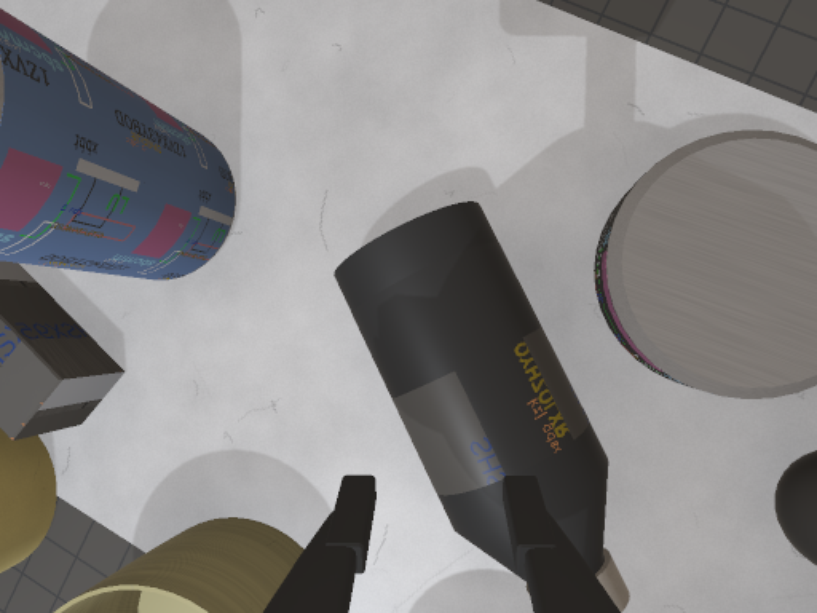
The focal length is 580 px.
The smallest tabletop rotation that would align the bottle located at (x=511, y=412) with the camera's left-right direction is 64°.
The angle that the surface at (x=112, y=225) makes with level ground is 90°.
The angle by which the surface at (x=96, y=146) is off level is 90°.
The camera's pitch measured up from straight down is 10°.
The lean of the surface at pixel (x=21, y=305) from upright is 0°.
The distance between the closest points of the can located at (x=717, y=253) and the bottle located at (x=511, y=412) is 0.02m.
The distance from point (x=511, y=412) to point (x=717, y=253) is 0.08m.
